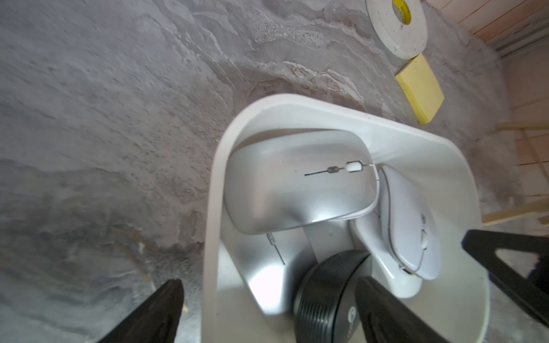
Gripper pointing at the black mouse at (326, 291) with under 0.98 in of offset from its axis? Return a boolean. false
pointing at the silver mouse at (296, 184): required horizontal and vertical move 0.7 in right, 0.9 in up
What is the separation between the fingertips and the white mouse at (406, 225)? 5.0 in
In gripper-forward terms, how far away is the silver mouse at (296, 184) from the tips? 2.0 in
At what distance from the camera does the black mouse at (326, 291) appear? 4.7 in
